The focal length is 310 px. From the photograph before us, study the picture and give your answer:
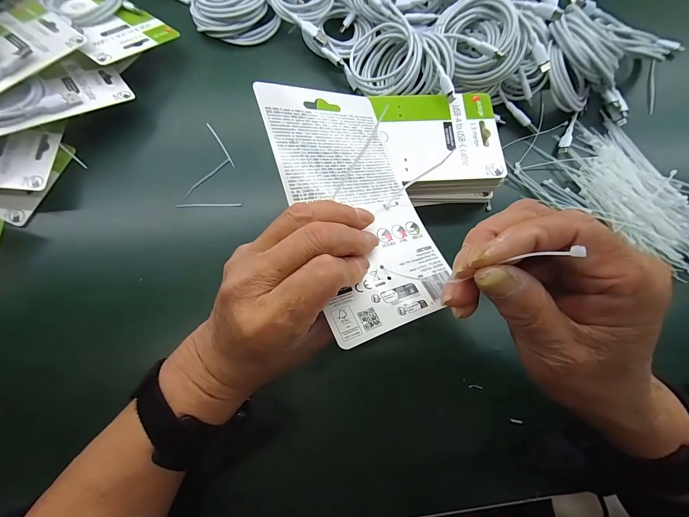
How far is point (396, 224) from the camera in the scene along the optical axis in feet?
0.750

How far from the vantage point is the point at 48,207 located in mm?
331

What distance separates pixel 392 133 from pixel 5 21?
1.316ft

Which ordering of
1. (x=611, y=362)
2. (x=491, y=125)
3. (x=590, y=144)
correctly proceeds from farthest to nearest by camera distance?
(x=590, y=144)
(x=491, y=125)
(x=611, y=362)

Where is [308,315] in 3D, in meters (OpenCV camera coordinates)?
(-0.018, 0.029, 0.158)

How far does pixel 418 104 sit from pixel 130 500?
1.313 feet

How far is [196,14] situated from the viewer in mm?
373

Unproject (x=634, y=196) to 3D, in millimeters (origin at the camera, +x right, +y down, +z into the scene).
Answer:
(302, -64, 324)

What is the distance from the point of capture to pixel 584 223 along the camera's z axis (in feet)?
0.449

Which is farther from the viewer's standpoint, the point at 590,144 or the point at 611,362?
the point at 590,144

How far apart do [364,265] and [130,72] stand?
378 mm

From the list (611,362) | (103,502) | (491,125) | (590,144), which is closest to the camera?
(611,362)

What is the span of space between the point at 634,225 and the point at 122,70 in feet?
1.897

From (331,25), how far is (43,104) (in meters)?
0.317

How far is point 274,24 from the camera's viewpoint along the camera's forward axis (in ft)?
1.242

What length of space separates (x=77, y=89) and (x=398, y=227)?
14.49 inches

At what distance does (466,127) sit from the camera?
31.0 centimetres

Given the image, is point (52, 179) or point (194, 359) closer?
point (194, 359)

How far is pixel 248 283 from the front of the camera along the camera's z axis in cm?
16.0

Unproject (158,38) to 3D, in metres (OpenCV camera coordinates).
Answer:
(-0.210, -0.249, 0.351)

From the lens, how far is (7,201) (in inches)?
12.59

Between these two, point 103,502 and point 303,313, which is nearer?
point 303,313

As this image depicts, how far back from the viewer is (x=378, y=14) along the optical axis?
1.175 feet
